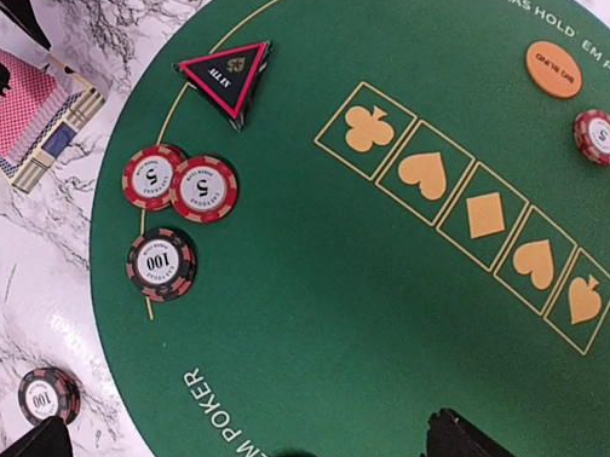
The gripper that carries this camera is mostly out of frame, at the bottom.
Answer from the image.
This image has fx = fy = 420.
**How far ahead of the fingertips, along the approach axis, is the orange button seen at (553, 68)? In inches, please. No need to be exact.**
8 in

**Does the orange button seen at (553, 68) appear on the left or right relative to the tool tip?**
right

